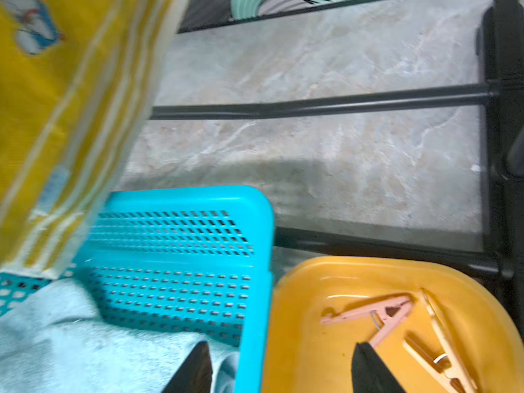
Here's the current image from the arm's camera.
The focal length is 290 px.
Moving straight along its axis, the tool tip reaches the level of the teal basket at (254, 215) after 5.3 in.
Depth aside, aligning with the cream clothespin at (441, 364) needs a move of 4.9 in right and 4.7 in down.
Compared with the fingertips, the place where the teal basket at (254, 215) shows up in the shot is higher.
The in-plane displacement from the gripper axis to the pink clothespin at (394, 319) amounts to 3.8 in right and 4.2 in down.
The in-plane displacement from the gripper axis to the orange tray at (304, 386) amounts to 0.8 in right and 6.3 in down.
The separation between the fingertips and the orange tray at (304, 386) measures 7.3 in.
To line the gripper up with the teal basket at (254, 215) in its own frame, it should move 0.8 in left and 1.1 in down.
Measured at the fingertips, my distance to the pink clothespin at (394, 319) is 7.1 in.
